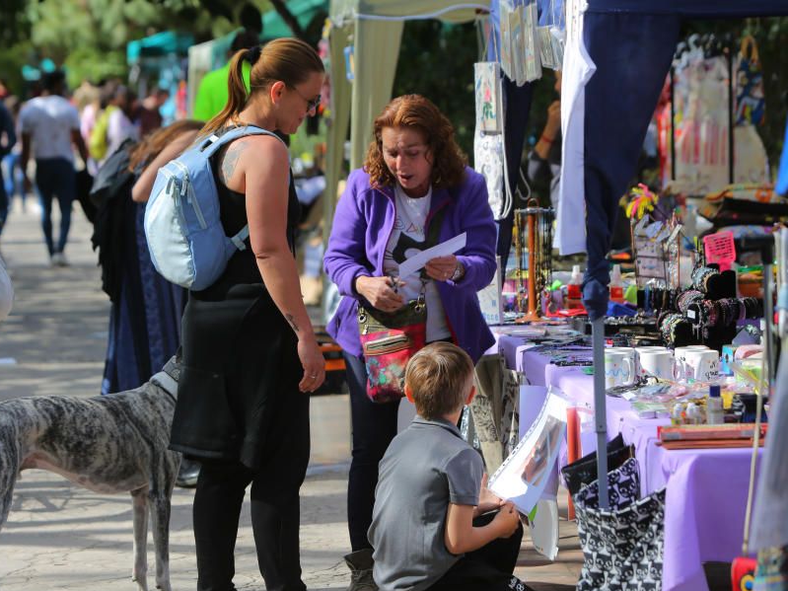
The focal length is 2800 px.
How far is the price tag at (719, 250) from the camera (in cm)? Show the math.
Endpoints: (721, 230), (721, 270)
Physical size ≈ 15.7 cm
Size in pixels = 270 - 230 = 40 px
Depth = focal length × physical size / size in pixels = 2800 × 15.7 / 40 = 1099.0 cm
